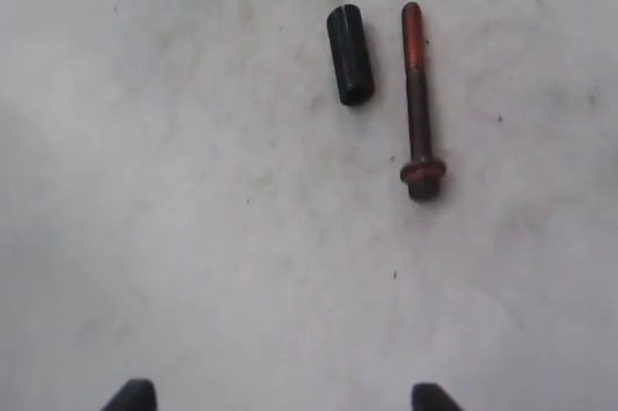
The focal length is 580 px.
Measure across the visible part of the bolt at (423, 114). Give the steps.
True span: about 6.6 cm
Endpoints: (422, 200), (424, 39)
Span in pixels = sqrt((424 - 422)^2 + (200 - 39)^2) = 161 px
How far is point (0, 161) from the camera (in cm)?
30.1
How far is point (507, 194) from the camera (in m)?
0.213
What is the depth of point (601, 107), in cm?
20.8
